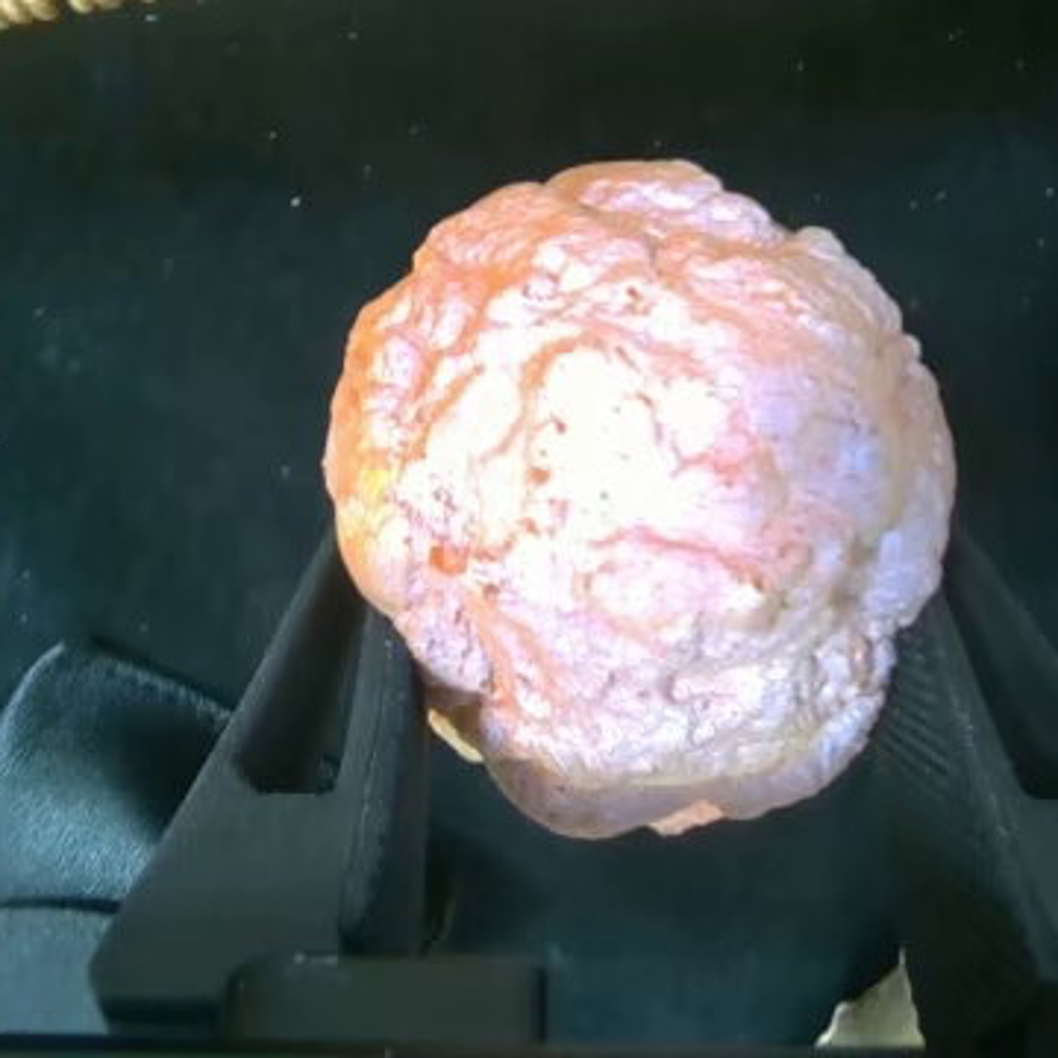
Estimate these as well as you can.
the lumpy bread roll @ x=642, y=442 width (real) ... 0.05 metres.
